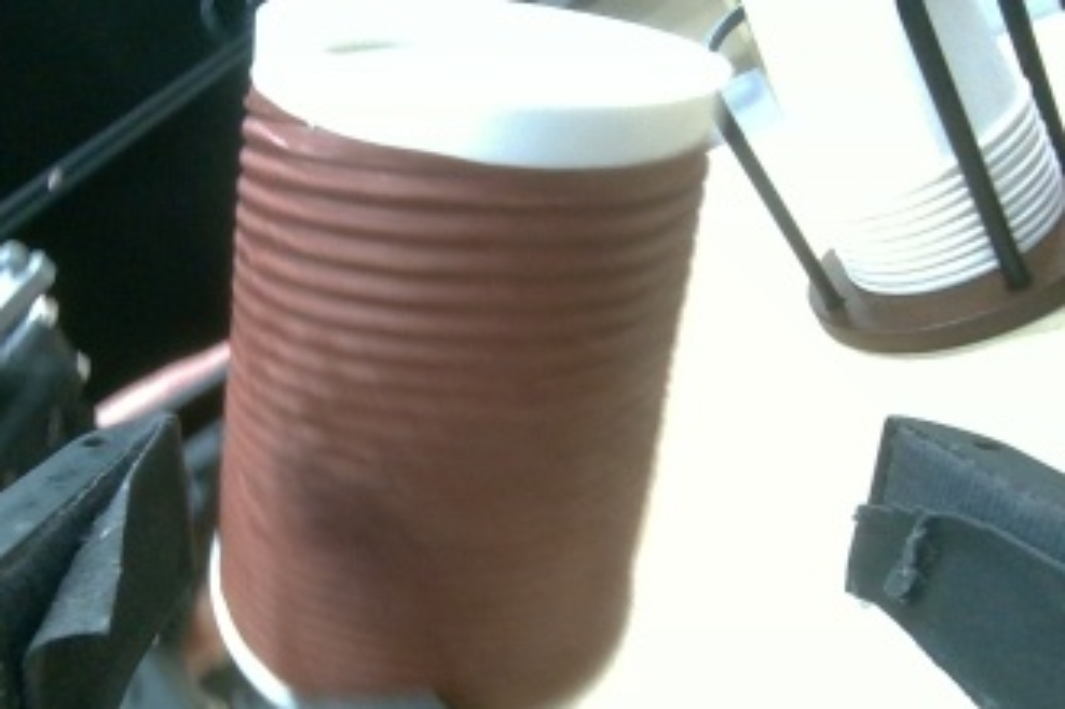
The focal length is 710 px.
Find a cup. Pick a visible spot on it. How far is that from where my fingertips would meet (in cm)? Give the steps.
Where the fingertips would meet: pixel (510, 430), depth ≈ 11.2 cm
Cup: pixel (451, 403), depth ≈ 9.5 cm
Forward = object depth - fingertip depth = 9.5 - 11.2 = -1.7 cm
Right of the fingertips ≈ -0.9 cm
Down from the fingertips ≈ -0.5 cm
Straight-line distance = √(forward² + right² + down²) = √((-1.7)² + (-0.9)² + (-0.5)²) = 2.0 cm
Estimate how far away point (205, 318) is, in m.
1.266
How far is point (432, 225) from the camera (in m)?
0.086
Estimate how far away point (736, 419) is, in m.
0.297
